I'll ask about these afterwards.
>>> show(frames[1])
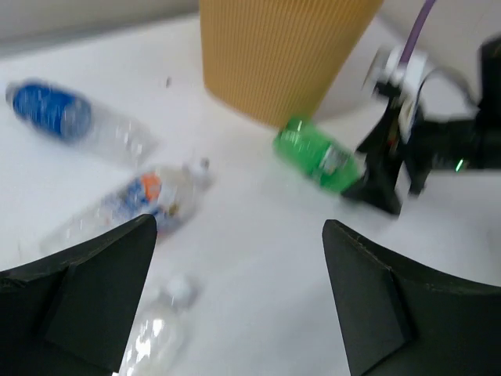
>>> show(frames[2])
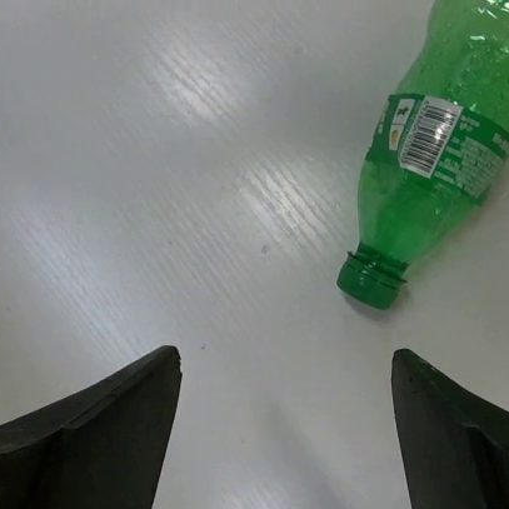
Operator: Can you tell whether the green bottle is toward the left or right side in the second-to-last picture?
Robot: Right.
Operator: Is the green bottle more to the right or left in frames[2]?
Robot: Right.
